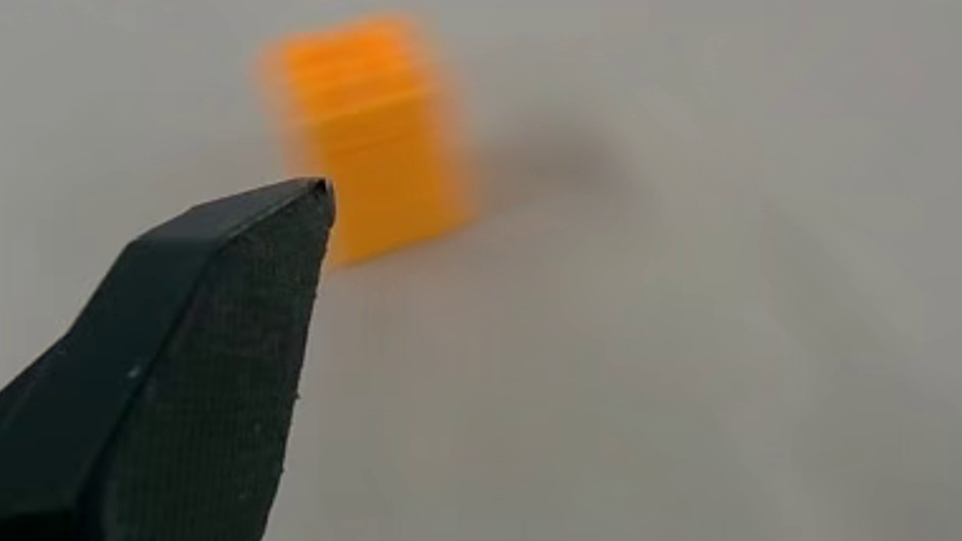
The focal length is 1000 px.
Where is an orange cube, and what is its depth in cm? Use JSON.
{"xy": [369, 137], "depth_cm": 18.8}
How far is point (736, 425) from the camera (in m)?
0.15
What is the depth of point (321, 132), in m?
0.18
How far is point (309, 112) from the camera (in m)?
0.18
